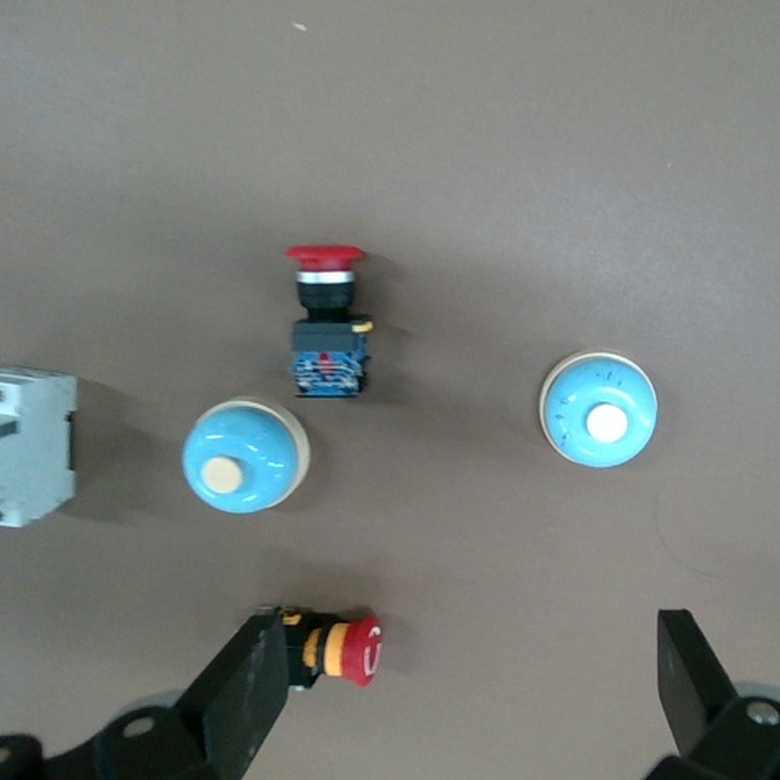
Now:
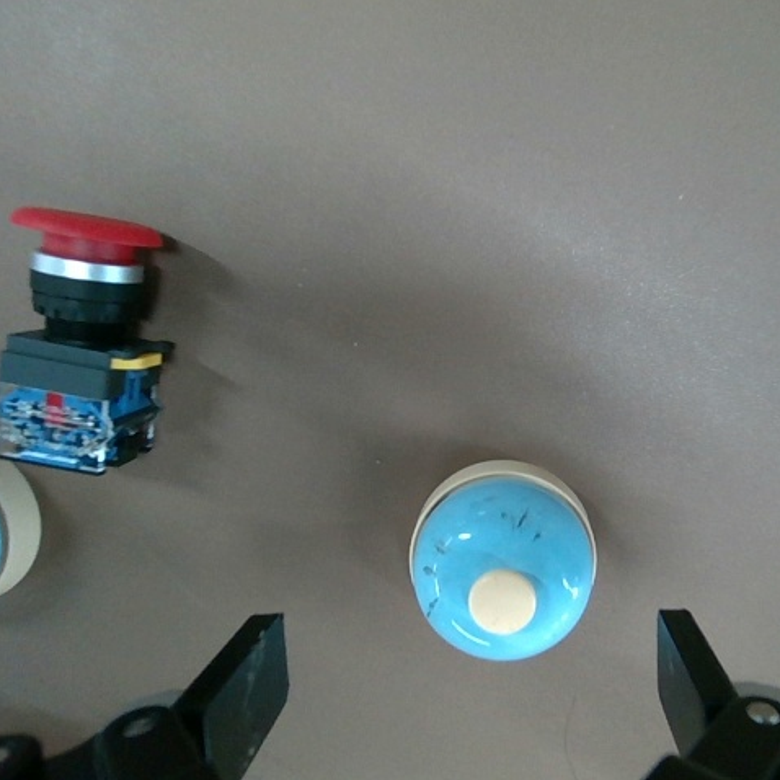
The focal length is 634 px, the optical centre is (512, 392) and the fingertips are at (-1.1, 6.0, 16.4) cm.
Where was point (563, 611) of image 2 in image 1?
[643, 427]
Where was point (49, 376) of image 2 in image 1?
[319, 343]
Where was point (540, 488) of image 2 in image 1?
[617, 360]
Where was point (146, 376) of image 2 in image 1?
[363, 337]
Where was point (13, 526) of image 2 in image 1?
[299, 442]
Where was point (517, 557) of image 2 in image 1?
[610, 398]
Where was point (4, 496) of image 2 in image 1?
[289, 424]
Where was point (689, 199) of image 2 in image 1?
[675, 165]
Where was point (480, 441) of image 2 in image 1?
[573, 342]
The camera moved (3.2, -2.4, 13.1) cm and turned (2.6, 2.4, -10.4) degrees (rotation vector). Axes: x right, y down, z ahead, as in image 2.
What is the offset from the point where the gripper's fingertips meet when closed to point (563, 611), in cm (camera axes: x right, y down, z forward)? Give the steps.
In image 1: (643, 427)
Lens distortion: small
With the camera's turn undone = (643, 427) rotated by (-2.6, -2.4, 10.4) degrees = (605, 476)
Shift in y = 476 − 611 = -135 px
Pixels from centre = 476 − 392 = 84 px
Depth = (focal length × move down − pixels from centre × move ahead) ÷ shift = (634 × (-2.4) − 84 × 13.1) ÷ (-135) = (-1521.6 − 1100.4) ÷ (-135) = -2622 ÷ (-135) = 19.4 cm
Right of the camera = (x − centre x) × depth ÷ focal length = (563 − 512) × 19.4 ÷ 634 = 1.6 cm
Down from the camera = (y − centre y) × depth ÷ focal length = (611 − 392) × 19.4 ÷ 634 = 6.7 cm
From the fingertips = (right, down, depth) − fingertips = (1.6, 6.7, 19.4) − (-1.1, 6.0, 16.4) = (2.7, 0.7, 3.0) cm
Between the fingers? no
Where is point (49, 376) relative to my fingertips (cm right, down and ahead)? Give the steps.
In image 1: (319, 343)
Lens distortion: small
With the camera's turn undone = (319, 343) rotated by (-2.6, -2.4, 10.4) degrees = (300, 334)
Shift in x = 300 − 49 = 251 px
Pixels from centre = 300 − 512 = -212 px
Depth = (focal length × move right − pixels from centre × move ahead) ÷ shift = (634 × 3.2 − (-212) × 13.1) ÷ 251 = (2028.8 − (-2777.2)) ÷ 251 = 4806 ÷ 251 = 19.1 cm
Right of the camera ≈ -14.1 cm
Down from the camera ≈ -0.5 cm
From the fingertips = (right, down, depth) − fingertips = (-14.1, -0.5, 19.1) − (-1.1, 6.0, 16.4) = (-13.0, -6.5, 2.7) cm
Between the fingers? no
